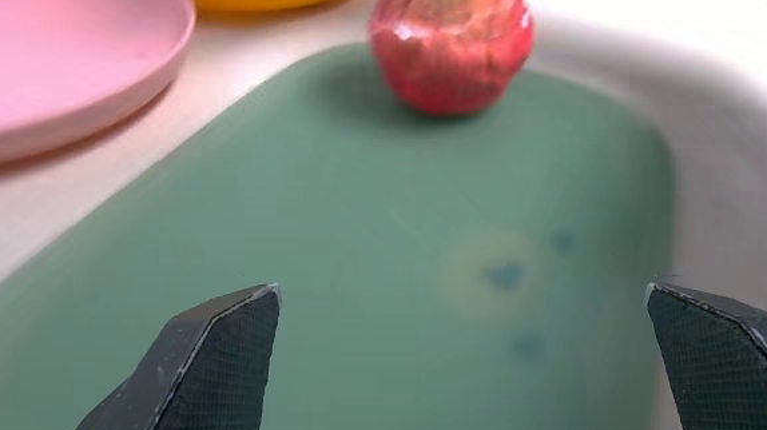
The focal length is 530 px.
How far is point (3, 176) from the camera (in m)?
0.222
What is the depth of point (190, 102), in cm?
26.7
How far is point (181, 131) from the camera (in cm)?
24.9
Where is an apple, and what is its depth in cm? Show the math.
Pixel: (452, 27)
Edge pixels: (370, 28), (533, 28)
Apparent span = 533 - 370 = 163 px
True span: about 7.6 cm
Distance = focal length * true span / apparent span = 530 * 7.6 / 163 = 24.7 cm
